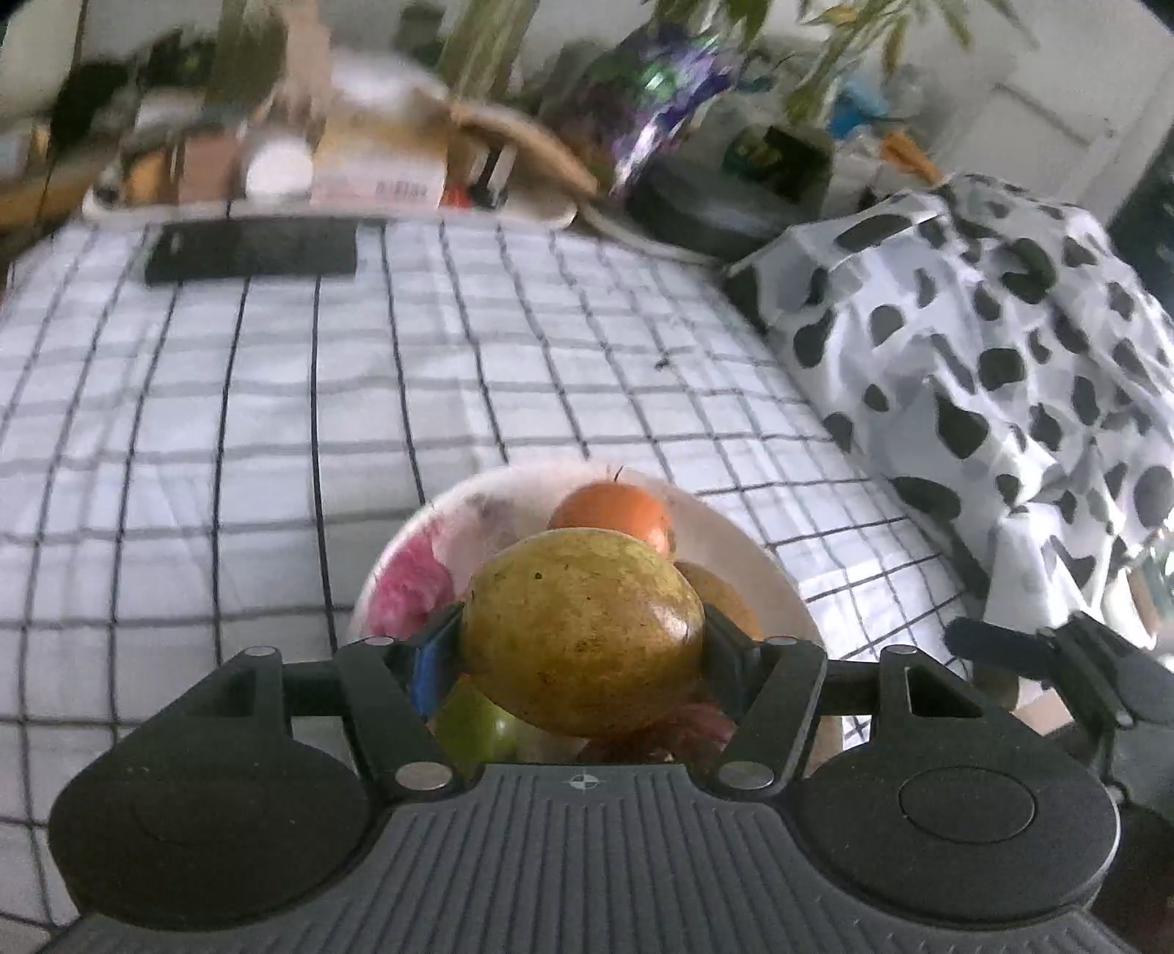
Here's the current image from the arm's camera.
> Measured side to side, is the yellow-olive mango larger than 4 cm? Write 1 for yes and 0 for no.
1
